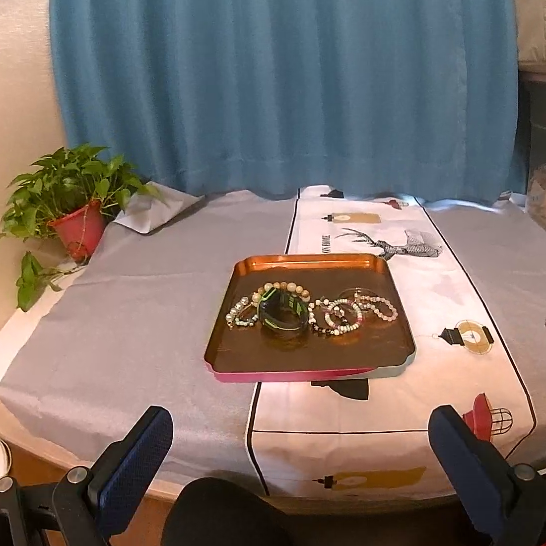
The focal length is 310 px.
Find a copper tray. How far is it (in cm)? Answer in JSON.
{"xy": [246, 354], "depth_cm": 37.9}
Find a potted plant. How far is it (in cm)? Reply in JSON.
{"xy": [75, 191], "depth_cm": 53.1}
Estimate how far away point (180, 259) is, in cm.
58.2
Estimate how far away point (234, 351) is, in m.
0.384
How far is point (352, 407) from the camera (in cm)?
30.9
